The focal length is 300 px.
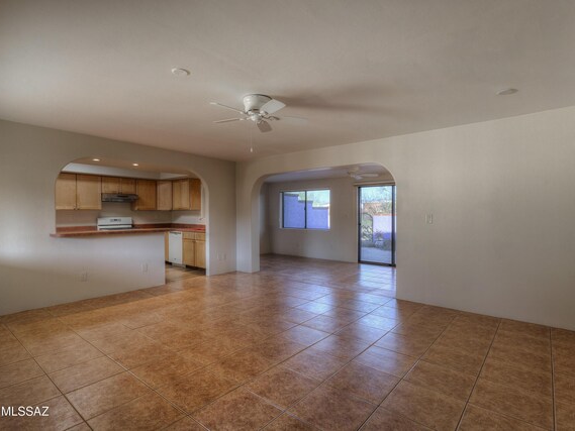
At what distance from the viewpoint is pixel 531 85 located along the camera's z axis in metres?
2.84

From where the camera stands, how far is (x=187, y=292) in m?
5.09

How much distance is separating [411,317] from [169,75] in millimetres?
3848

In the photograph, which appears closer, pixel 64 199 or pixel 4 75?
pixel 4 75

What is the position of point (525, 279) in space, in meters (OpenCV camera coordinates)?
(2.90, 0.78, 3.74)

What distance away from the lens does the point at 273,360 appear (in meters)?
2.76

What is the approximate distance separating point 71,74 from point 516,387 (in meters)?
4.40

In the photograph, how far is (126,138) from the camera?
15.6 feet

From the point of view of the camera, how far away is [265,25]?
75.6 inches

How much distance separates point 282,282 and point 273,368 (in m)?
3.29

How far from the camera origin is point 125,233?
5122 mm

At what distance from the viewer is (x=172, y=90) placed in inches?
114

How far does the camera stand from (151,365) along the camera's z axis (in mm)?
2640

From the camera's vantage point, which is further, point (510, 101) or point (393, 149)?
point (393, 149)

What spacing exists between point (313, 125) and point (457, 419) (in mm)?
3356

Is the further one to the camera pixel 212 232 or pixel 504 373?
pixel 212 232

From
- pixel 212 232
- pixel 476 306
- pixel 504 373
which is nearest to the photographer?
pixel 504 373

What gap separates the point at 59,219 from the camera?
20.2 feet

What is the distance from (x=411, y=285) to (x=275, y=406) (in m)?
3.21

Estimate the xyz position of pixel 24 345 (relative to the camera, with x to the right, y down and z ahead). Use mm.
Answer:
(-2612, 1295, 2985)

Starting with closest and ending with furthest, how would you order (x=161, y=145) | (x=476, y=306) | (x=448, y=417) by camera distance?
(x=448, y=417) → (x=476, y=306) → (x=161, y=145)

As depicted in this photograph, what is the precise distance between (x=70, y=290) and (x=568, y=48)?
20.2 feet

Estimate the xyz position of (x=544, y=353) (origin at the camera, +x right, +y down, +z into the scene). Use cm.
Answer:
(244, 132, 292)
